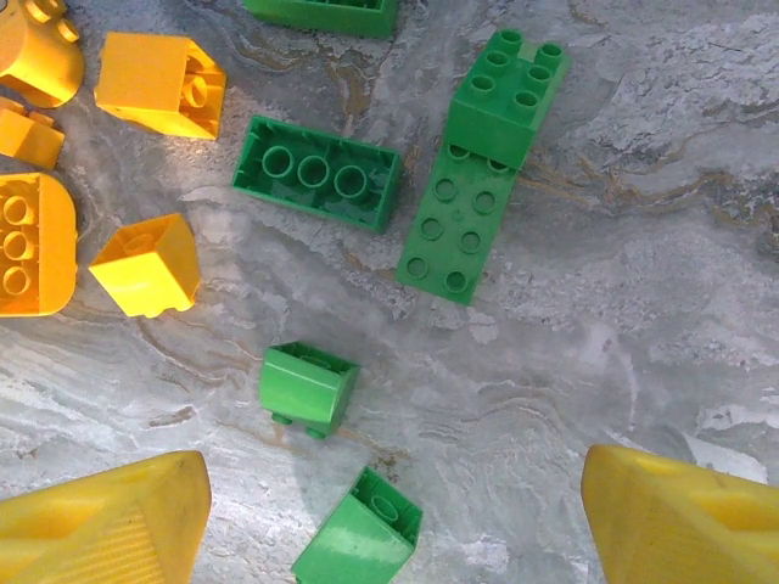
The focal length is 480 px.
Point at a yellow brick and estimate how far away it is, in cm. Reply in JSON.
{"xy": [161, 84], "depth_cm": 19.2}
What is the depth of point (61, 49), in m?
0.219
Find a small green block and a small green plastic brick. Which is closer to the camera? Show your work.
Small green block: at (349, 17), depth ≈ 19.6 cm
Small green plastic brick: at (363, 544), depth ≈ 17.3 cm
Comparison: 17.3 < 19.6
Closer: small green plastic brick
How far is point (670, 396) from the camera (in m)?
0.188
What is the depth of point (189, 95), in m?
0.200
